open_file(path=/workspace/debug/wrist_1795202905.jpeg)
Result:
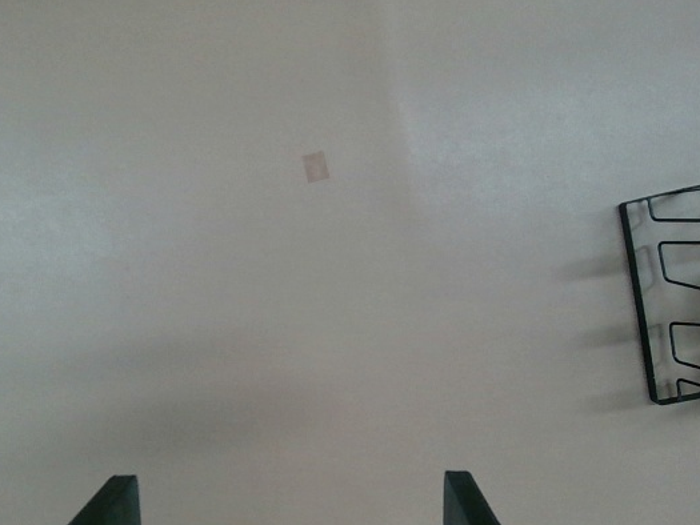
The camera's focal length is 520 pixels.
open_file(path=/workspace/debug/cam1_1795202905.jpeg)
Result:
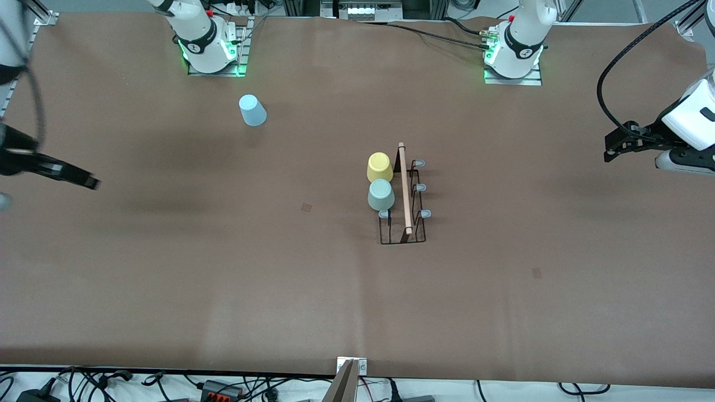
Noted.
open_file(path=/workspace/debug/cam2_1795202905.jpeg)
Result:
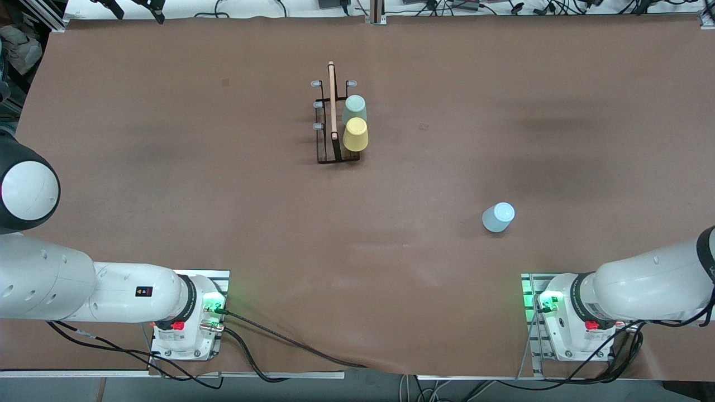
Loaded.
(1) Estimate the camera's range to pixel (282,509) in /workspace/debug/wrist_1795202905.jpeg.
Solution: 0.575 m.
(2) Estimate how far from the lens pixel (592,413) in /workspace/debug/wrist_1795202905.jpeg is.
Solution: 0.576 m.
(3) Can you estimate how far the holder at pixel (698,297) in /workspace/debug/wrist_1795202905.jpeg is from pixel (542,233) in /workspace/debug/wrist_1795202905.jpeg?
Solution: 0.185 m.
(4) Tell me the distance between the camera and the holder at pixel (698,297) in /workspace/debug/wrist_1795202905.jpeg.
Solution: 0.572 m.
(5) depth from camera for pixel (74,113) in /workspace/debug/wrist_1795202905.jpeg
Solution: 0.550 m.
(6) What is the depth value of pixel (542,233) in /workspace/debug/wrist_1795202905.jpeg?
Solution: 0.566 m.
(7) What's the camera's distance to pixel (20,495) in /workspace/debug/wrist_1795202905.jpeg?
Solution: 0.568 m.
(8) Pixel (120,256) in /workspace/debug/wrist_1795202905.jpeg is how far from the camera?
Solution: 0.558 m.
